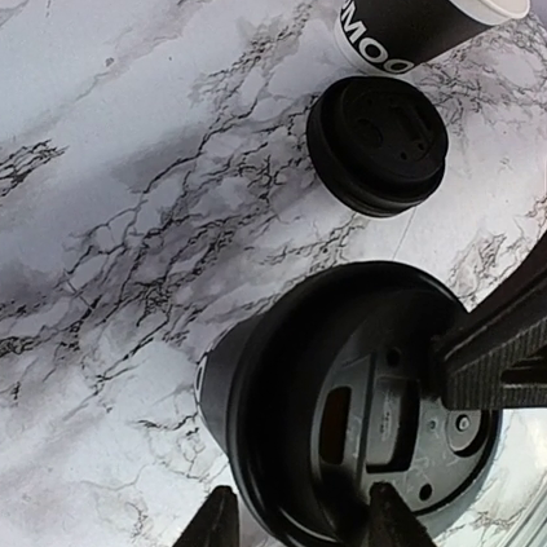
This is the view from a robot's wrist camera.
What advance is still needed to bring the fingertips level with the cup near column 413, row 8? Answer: 184 mm
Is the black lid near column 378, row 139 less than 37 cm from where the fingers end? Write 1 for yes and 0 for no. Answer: 1
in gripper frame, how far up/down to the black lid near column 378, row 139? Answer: up by 59 mm
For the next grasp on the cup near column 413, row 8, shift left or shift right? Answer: right
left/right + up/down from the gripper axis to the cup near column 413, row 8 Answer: right by 61 mm, then up by 136 mm
